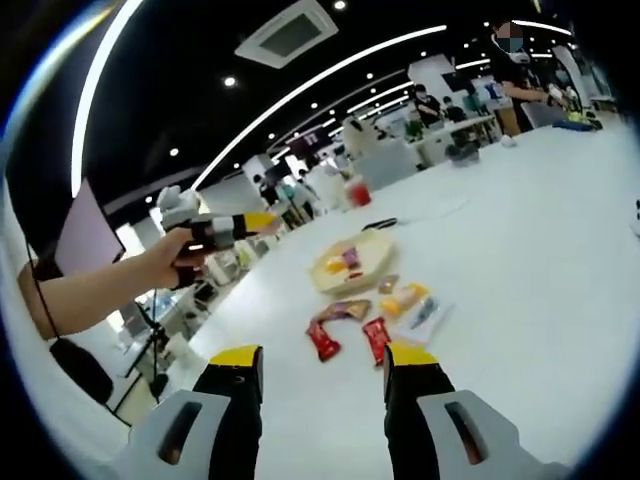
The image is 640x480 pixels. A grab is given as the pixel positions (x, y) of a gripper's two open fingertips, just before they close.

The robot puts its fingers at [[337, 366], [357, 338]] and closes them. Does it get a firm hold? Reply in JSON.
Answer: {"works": false, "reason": "misses"}

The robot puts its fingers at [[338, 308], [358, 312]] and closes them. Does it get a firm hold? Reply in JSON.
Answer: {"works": false, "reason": "too_narrow"}

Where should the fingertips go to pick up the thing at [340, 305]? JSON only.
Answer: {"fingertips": [[307, 342], [329, 326]]}

